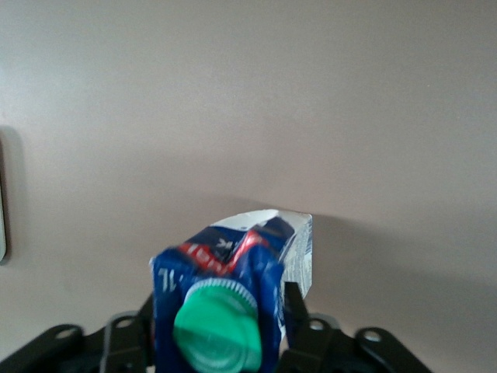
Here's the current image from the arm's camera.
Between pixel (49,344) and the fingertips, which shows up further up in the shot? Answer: the fingertips
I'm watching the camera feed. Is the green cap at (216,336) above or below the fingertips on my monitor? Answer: below
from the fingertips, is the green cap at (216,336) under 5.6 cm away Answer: yes
